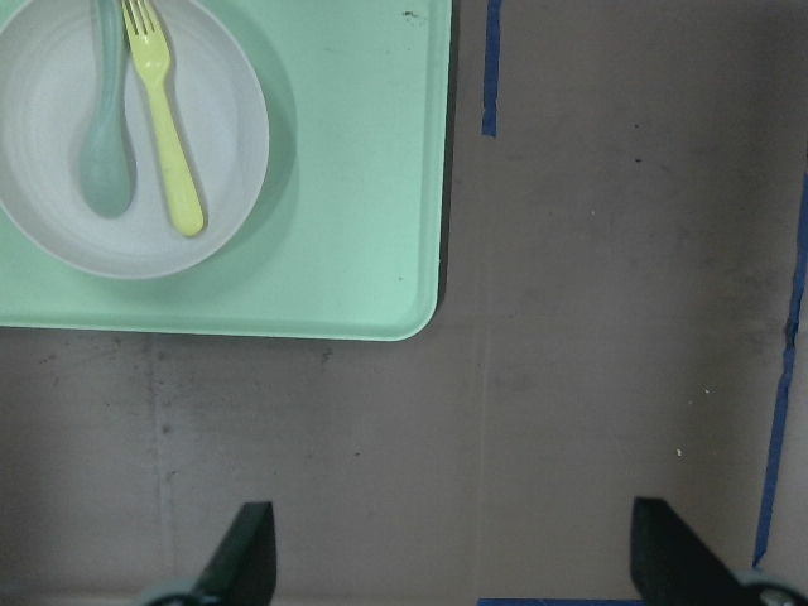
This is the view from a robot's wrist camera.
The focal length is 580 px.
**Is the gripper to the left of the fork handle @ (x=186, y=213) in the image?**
No

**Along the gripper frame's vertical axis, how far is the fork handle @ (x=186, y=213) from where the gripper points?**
Up by 0.098 m

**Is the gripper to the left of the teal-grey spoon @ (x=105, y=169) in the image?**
No

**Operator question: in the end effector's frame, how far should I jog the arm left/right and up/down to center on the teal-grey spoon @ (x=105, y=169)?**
Left by 0.228 m; up by 0.129 m

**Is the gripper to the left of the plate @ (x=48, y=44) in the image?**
No

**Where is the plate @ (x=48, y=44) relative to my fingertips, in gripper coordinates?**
Left by 0.258 m; up by 0.212 m; forward by 0.257 m

